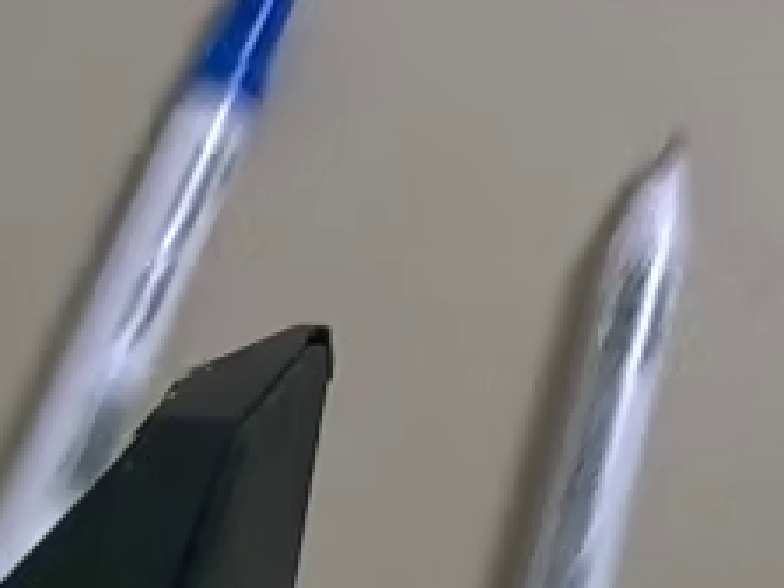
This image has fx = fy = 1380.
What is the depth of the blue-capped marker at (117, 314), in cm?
22.0
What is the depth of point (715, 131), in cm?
26.9
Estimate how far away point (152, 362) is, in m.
0.23
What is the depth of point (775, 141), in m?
0.27
